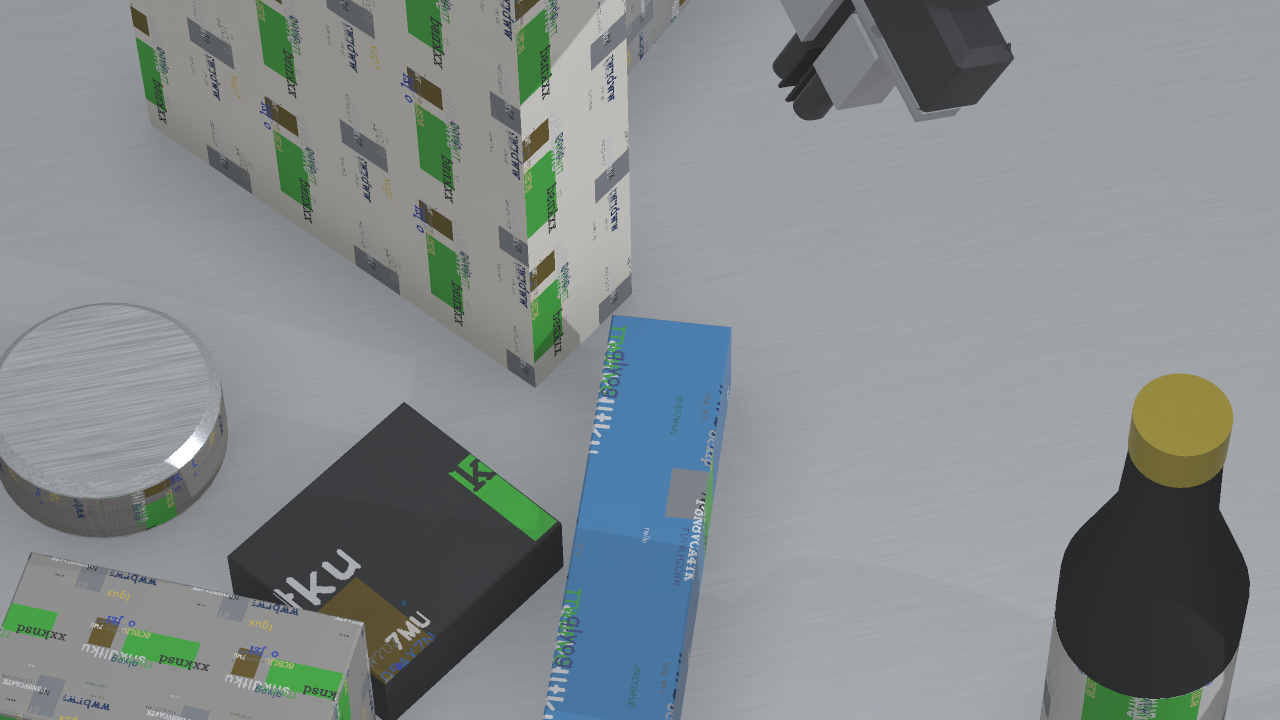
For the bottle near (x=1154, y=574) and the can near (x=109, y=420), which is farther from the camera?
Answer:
the can
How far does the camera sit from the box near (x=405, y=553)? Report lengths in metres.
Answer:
1.46 meters
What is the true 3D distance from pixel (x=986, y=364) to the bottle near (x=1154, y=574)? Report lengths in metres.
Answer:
0.26 meters
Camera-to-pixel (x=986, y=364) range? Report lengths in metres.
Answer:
1.54 meters
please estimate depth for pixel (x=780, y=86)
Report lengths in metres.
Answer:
1.50 meters
